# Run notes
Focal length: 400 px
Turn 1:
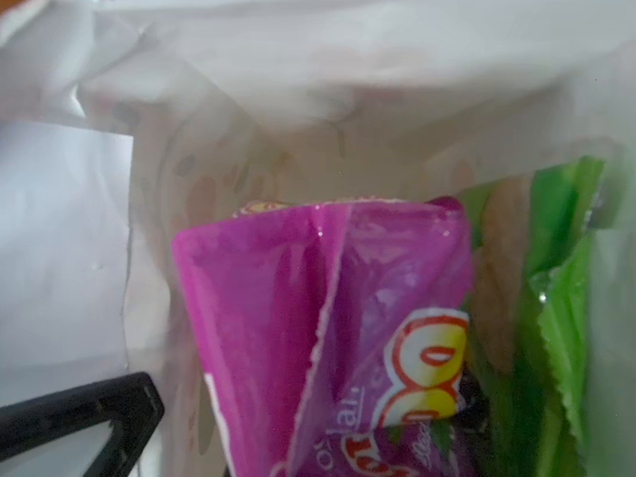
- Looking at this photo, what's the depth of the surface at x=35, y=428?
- ~9.0cm
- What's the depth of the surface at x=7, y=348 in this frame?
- ~9.2cm
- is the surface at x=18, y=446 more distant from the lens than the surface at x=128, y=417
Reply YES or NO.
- NO
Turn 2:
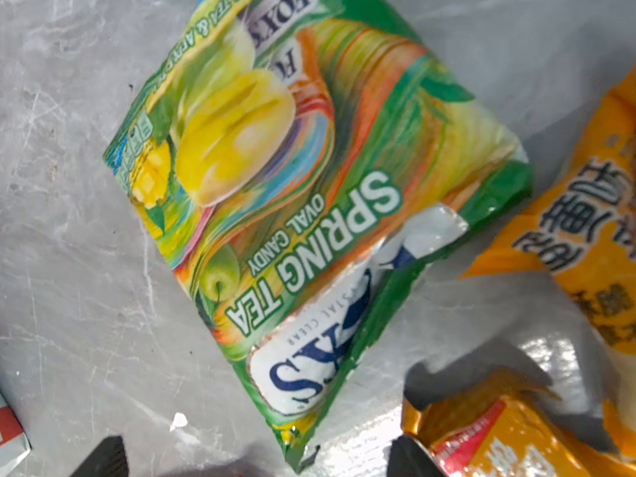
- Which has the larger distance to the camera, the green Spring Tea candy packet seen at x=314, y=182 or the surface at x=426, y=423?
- the surface at x=426, y=423
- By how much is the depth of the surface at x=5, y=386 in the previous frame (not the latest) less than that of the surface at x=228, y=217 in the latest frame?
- 4.0cm
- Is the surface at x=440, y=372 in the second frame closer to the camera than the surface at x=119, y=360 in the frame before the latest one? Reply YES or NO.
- NO
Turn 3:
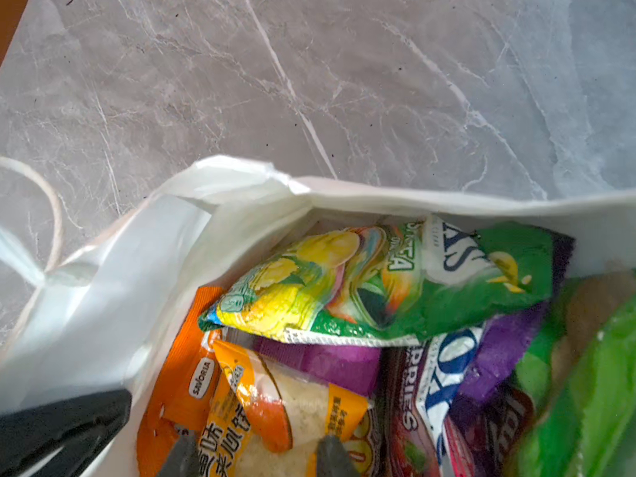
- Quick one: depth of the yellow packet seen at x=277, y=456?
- ~19.1cm
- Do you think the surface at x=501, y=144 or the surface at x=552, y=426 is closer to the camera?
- the surface at x=552, y=426
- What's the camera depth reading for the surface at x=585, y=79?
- ~37.1cm
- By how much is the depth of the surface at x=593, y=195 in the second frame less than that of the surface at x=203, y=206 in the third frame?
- 3.2cm
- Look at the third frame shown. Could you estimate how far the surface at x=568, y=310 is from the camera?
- ~18.4cm
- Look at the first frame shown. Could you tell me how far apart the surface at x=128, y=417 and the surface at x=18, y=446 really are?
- ~3.1cm
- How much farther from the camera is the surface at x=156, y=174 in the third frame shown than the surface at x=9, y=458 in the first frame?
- 30.9cm
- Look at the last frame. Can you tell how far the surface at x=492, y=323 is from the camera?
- ~19.1cm
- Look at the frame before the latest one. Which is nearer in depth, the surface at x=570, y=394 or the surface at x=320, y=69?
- the surface at x=320, y=69
